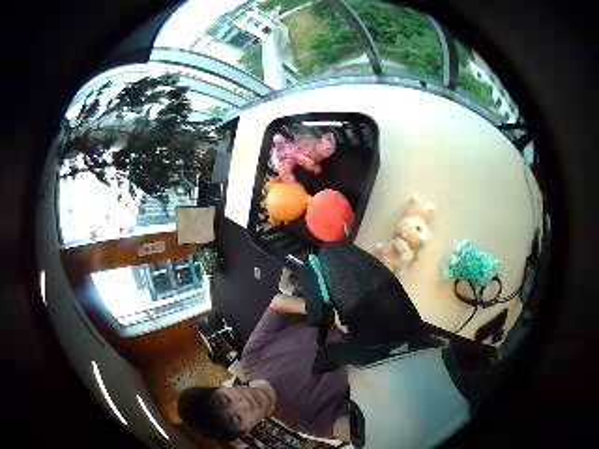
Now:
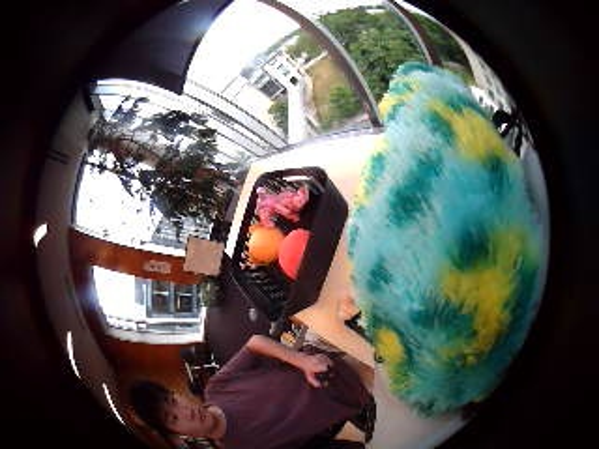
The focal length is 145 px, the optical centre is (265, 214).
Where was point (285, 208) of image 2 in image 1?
[308, 158]
